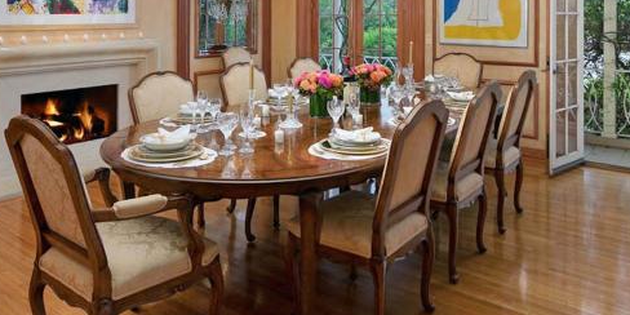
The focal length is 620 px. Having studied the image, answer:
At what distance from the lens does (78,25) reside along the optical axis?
16.5 ft

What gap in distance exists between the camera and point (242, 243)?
3.56m

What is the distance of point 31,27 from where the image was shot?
15.4 feet

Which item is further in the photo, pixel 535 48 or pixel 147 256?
pixel 535 48

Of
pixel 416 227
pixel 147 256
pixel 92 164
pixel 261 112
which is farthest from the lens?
pixel 92 164

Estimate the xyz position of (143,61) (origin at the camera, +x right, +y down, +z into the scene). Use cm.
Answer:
(-153, -86, 543)

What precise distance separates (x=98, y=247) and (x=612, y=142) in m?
6.11

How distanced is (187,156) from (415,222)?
3.13 ft

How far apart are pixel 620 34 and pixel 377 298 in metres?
5.52

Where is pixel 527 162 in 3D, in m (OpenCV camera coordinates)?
(1.87, 0.03, 5.59)

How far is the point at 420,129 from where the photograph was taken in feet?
7.68

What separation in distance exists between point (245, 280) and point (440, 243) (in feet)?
3.97

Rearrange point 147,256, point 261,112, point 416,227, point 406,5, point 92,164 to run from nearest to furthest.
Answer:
point 147,256 < point 416,227 < point 261,112 < point 92,164 < point 406,5

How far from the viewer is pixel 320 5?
676 centimetres

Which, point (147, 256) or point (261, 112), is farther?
point (261, 112)

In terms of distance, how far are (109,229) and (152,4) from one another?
377cm

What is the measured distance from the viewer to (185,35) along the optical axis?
588 cm

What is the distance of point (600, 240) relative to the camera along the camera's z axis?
144 inches

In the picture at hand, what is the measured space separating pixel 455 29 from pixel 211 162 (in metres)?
4.09

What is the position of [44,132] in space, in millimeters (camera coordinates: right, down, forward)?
(-821, -77, 1848)

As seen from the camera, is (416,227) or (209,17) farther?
(209,17)

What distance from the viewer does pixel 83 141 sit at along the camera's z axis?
5.30 metres

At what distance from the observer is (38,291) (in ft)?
7.27
